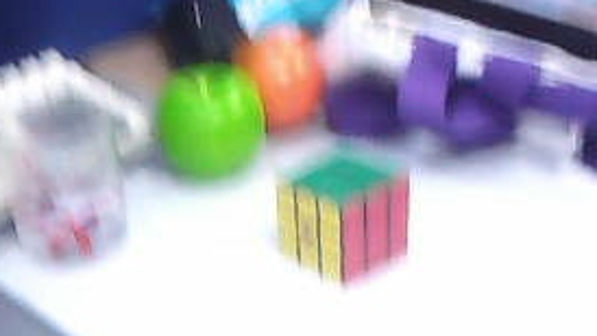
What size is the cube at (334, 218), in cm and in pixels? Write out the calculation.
True span ~ 7.8 cm
Edge pixels: (277, 218), (408, 218)
Apparent span = 408 - 277 = 131 px
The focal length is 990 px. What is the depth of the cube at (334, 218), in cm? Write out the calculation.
Depth = focal length * true span / apparent span = 990 * 7.8 / 131 = 58.9 cm
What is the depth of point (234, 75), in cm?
70.2
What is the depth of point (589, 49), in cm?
70.4
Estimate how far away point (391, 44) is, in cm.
70.4
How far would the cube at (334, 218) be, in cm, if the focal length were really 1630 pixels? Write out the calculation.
Depth = focal length * true span / apparent span = 1630 * 7.8 / 131 = 97.1 cm
